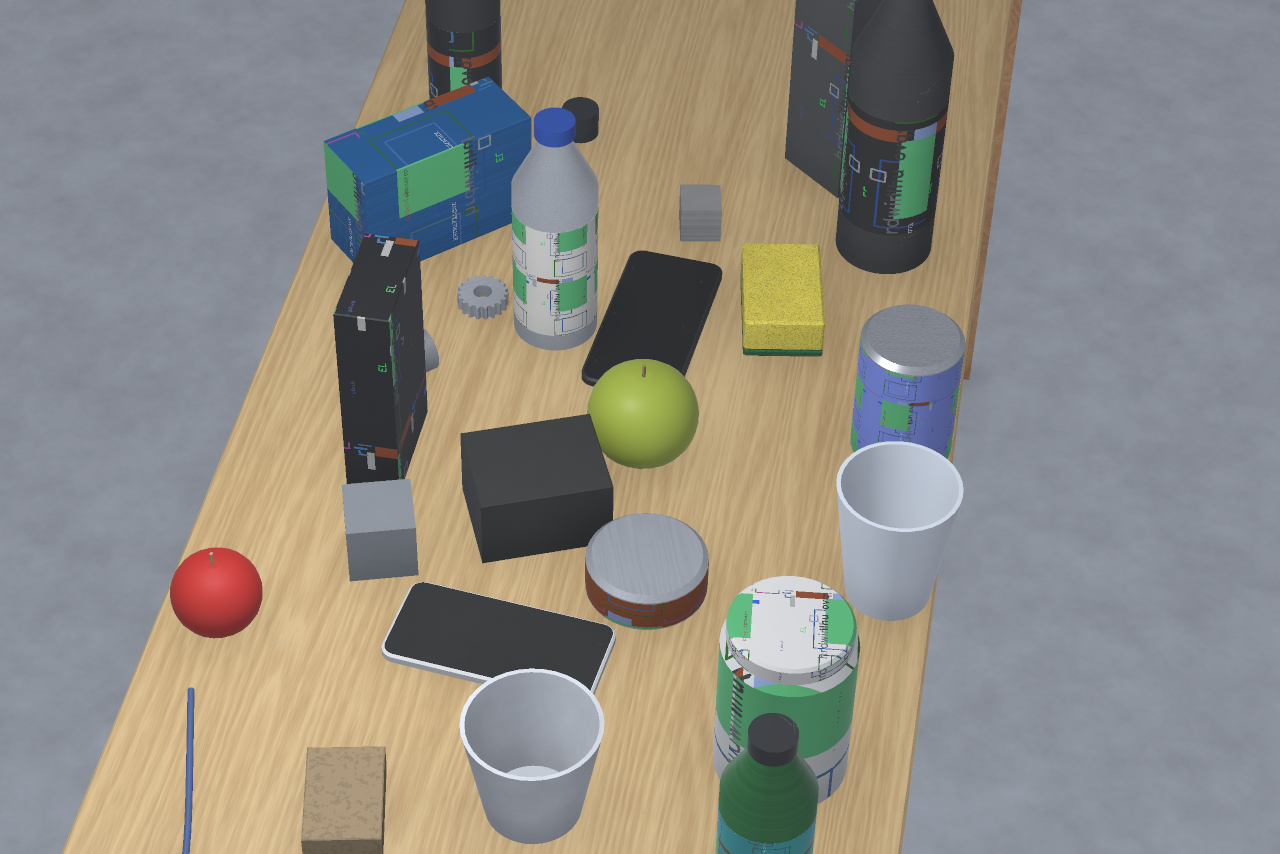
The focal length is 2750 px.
distance camera the cube at (380, 529)
Answer in cm.

188 centimeters

For this image, is the can at (646, 571) less than 90 centimeters away from the camera?

no

What is the distance between the camera and the spot at (910, 471), in cm?

188 centimeters

What is the range offset of the spot at (295, 21) behind the bottle at (555, 238), in cm?

159 centimeters

the camera and the box at (344, 800) less than 90 centimeters apart?

no

depth from camera for the spot at (331, 146)
Answer in cm.

210 centimeters

Guess how far the spot at (1111, 245) is from the lens. Answer in cm.

330 centimeters

